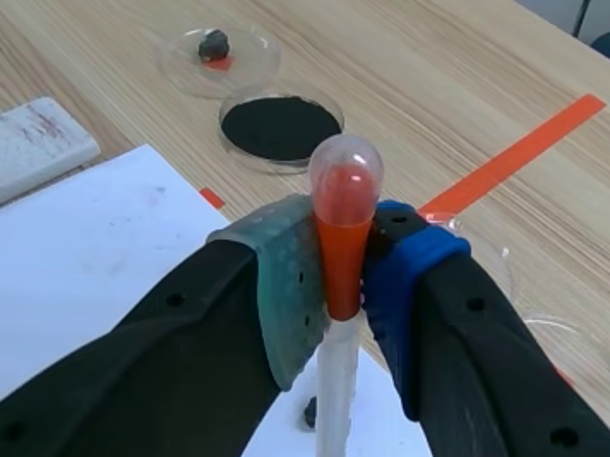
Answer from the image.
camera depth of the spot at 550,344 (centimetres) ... 39.2
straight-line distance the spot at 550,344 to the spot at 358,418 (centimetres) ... 12.7
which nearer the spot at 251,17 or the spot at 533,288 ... spot at 533,288
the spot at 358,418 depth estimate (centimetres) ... 36.0
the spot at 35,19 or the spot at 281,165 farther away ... spot at 35,19
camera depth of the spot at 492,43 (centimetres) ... 59.2
